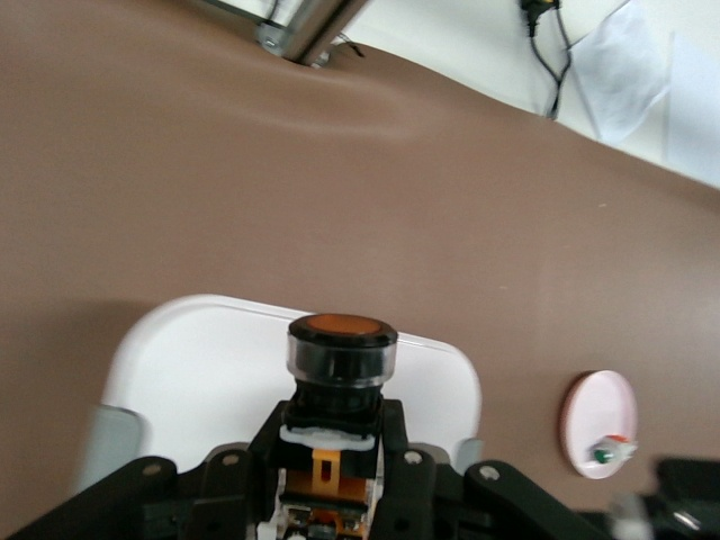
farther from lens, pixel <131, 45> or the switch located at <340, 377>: Pixel <131, 45>.
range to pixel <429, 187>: 23.6 inches.
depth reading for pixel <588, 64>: 30.6 inches.
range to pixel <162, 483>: 4.1 inches.
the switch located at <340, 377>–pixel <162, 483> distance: 2.0 inches.
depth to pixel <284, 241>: 19.7 inches.
